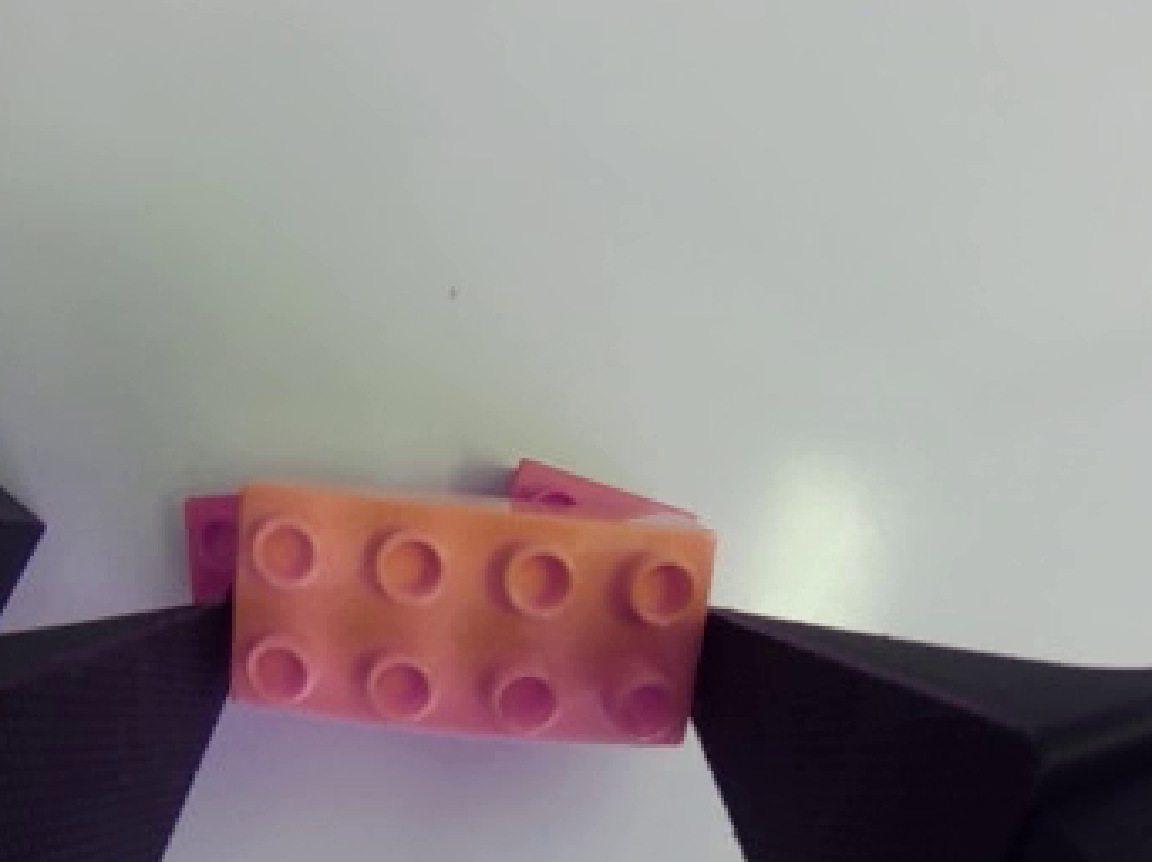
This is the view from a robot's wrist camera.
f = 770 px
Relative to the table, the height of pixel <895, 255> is 0 mm.
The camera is 141 mm above the table.
